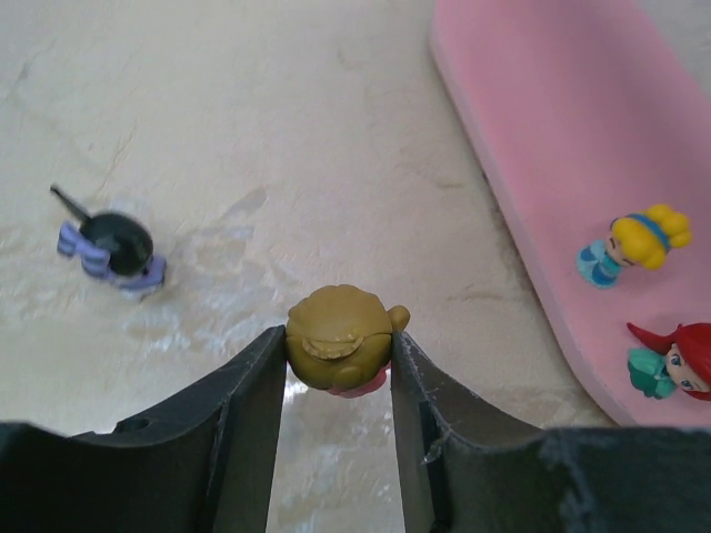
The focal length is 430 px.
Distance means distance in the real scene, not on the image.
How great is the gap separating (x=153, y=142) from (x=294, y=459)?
0.717 feet

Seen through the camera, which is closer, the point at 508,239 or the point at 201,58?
the point at 508,239

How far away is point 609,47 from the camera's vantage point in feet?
1.059

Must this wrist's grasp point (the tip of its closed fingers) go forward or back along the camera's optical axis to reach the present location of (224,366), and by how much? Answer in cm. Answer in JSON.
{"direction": "back", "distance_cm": 4.1}

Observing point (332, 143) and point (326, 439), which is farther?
point (332, 143)

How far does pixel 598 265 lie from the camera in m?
0.233

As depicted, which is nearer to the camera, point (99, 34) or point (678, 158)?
point (678, 158)

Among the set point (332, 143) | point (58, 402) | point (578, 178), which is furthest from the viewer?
point (332, 143)

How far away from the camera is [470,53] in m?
0.306

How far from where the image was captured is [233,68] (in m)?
0.317

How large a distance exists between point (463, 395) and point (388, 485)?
5.99 inches

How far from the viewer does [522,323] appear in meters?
0.258

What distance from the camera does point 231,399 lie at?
87mm

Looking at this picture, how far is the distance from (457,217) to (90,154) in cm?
24.1

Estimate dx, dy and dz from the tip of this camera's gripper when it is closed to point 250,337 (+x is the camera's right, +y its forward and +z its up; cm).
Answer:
(-5.4, 9.2, -1.3)

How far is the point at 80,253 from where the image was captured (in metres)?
0.200

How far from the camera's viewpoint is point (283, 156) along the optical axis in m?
0.290

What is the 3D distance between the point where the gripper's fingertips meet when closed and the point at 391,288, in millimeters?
115

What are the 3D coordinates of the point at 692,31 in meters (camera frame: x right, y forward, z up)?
(0.295, 0.384, 0.213)

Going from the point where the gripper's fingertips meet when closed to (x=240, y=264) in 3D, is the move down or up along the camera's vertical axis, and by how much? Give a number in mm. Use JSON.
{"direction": "up", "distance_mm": 27}

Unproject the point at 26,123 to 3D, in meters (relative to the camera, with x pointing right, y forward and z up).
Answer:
(-0.221, 0.281, 0.096)

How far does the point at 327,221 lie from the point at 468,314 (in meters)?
0.104

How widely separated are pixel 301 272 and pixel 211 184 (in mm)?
84

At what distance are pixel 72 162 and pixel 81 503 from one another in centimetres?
29.5

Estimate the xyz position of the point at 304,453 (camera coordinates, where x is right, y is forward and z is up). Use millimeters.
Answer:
(-29, 220, -94)

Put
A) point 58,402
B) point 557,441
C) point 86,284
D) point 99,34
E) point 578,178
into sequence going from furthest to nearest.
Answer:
point 99,34, point 578,178, point 86,284, point 58,402, point 557,441

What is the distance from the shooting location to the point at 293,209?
27.5 centimetres
